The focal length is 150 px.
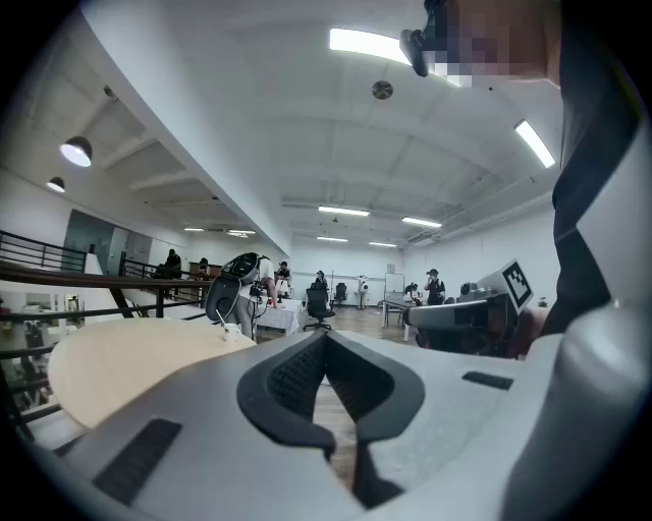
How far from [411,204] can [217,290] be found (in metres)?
5.266

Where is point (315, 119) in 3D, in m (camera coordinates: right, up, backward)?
(-0.191, 2.488, -2.185)

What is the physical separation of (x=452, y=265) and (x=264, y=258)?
5920mm

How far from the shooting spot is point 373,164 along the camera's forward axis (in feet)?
10.241

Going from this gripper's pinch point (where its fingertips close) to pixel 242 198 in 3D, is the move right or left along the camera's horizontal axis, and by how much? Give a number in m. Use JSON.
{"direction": "left", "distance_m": 1.406}

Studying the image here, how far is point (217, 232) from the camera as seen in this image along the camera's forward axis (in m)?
5.800

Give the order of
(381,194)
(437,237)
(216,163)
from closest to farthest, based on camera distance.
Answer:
(216,163) < (381,194) < (437,237)

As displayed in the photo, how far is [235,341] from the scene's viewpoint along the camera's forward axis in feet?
2.540

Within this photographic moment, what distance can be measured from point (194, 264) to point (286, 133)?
6512 mm

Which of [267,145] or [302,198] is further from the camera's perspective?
[302,198]

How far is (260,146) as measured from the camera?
2.402 metres

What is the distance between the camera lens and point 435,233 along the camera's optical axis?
15.904 feet

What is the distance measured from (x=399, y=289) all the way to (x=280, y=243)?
523.5 centimetres

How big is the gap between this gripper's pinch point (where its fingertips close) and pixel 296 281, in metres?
6.097

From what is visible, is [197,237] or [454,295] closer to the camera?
[454,295]

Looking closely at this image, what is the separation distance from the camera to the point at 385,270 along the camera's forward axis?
6428 millimetres

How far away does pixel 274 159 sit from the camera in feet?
10.194

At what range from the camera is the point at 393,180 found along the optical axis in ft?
11.561

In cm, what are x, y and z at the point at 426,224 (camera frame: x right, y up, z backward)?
(285.7, 98.0, -388.3)

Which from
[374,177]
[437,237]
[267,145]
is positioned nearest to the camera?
[267,145]

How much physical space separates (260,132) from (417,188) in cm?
399.2

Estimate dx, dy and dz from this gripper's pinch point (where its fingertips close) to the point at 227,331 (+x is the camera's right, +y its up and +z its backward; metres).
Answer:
(-0.573, -0.366, -0.639)

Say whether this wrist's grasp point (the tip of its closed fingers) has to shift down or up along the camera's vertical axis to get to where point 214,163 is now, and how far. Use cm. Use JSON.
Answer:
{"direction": "up", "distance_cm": 119.4}

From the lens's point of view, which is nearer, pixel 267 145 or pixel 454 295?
pixel 267 145

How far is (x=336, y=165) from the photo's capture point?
326.9cm

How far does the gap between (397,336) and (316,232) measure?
15.269 feet

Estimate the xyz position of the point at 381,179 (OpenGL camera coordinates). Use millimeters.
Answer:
(1422, 2034, -3569)
